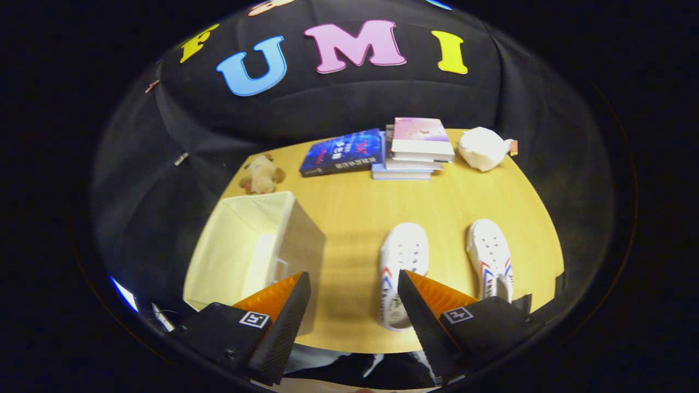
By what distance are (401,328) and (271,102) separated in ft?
3.148

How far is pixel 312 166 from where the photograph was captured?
53.2 cm

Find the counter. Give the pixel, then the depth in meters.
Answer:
(349, 218), 0.420 meters

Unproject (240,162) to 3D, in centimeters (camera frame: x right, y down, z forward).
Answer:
(-68.0, -28.3, 89.3)

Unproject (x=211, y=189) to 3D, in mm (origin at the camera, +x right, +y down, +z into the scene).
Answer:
(-862, -100, 825)

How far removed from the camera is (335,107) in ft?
2.195

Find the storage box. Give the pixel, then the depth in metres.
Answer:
(246,245), 0.374 metres

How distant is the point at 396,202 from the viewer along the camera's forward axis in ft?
1.409

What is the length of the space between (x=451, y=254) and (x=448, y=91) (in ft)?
2.536

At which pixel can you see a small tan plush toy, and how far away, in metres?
(262, 174), 0.557 metres

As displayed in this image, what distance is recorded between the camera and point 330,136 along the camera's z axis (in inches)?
31.09

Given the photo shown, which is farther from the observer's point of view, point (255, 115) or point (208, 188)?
point (208, 188)

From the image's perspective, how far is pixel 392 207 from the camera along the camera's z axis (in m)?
0.421

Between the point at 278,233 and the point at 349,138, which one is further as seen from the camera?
the point at 349,138

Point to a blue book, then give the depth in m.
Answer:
[341,152], 0.527 m

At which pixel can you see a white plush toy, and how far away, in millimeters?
(483, 148), 378 millimeters

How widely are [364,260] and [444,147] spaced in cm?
36.5

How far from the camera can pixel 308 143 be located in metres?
0.768

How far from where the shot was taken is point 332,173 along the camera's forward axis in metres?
0.559

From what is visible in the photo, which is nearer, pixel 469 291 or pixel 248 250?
pixel 469 291

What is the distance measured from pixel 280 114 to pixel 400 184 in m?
0.652

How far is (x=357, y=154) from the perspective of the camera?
19.17 inches
